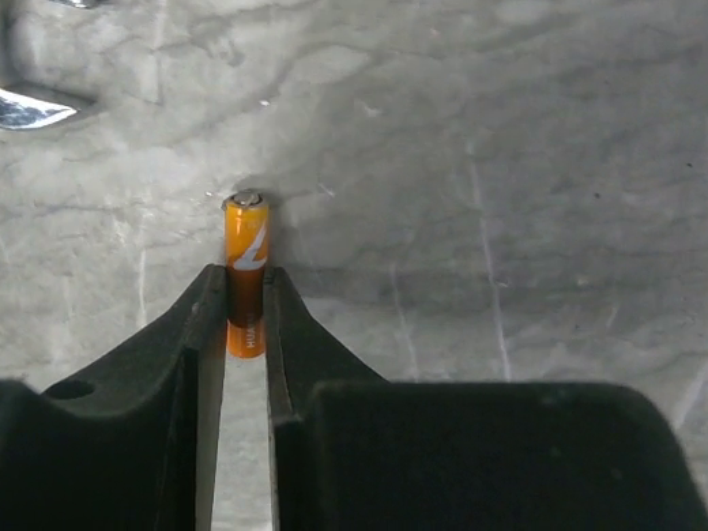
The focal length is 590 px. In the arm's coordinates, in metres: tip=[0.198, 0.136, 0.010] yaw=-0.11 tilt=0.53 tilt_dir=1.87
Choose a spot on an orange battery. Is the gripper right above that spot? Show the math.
Orange battery: pixel (245, 207)
Going straight down, the gripper lands at: (248, 267)
Gap right in the picture ≈ 0.002 m
Gap up in the picture ≈ 0.019 m
Picture right, in the arm's axes = (cos(yaw), sin(yaw)) = (cos(-0.11), sin(-0.11)) = (0.994, -0.110)
Picture up, in the arm's axes = (-sin(yaw), cos(yaw)) = (0.110, 0.994)
Move = gap right * picture right + gap up * picture up = 0.002 * (0.994, -0.110) + 0.019 * (0.110, 0.994) = (0.004, 0.019) m
Goal = tip + move = (0.198, 0.136) + (0.004, 0.019) = (0.202, 0.155) m
Distance to move = sqrt(0.004^2 + 0.019^2) = 0.019 m
Lined up (within 0.02 m)? 0.019 < 0.02, so yes
